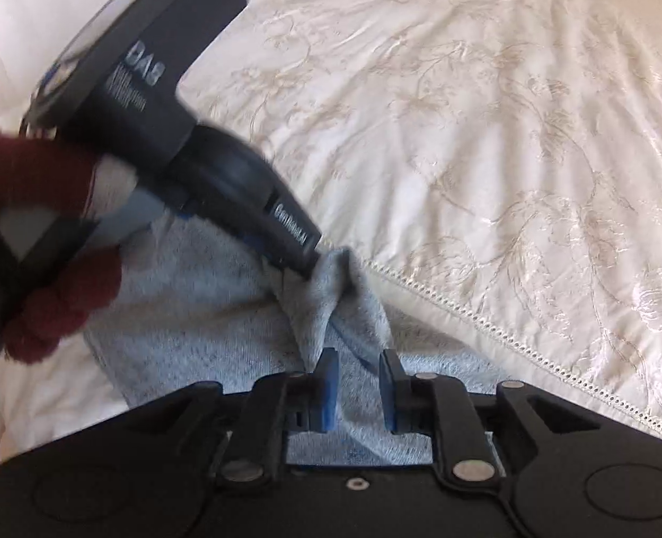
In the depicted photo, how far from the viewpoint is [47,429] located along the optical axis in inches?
8.12

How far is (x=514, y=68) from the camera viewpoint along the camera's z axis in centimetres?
39.1

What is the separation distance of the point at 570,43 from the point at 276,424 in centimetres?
64.2

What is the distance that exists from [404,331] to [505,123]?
23.6 centimetres

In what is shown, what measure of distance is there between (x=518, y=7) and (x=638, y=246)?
1.748 ft

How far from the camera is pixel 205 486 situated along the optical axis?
0.053 metres

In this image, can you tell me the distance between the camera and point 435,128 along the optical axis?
0.330 metres

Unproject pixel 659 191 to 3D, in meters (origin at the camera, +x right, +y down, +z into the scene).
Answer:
(0.305, -0.073, 0.270)

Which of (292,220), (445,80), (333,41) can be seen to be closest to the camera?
(292,220)

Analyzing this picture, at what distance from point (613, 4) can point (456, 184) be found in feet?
2.733

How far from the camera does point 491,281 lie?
0.243m

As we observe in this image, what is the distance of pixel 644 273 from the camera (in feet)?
0.757

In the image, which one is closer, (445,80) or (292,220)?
(292,220)

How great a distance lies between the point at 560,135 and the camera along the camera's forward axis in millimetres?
318

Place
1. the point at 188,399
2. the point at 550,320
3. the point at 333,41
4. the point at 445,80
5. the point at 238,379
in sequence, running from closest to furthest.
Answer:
the point at 188,399 → the point at 238,379 → the point at 550,320 → the point at 445,80 → the point at 333,41

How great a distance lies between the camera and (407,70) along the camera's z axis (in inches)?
15.31

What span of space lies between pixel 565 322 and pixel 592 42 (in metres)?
0.534

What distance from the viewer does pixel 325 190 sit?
0.300 metres

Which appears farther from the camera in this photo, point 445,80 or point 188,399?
point 445,80

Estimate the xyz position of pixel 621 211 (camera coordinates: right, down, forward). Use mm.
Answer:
(242, -48, 263)

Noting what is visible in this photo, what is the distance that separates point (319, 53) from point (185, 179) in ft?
1.186

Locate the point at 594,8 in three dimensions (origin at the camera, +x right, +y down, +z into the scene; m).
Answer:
(0.547, -0.559, 0.561)

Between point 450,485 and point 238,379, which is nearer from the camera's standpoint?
point 450,485
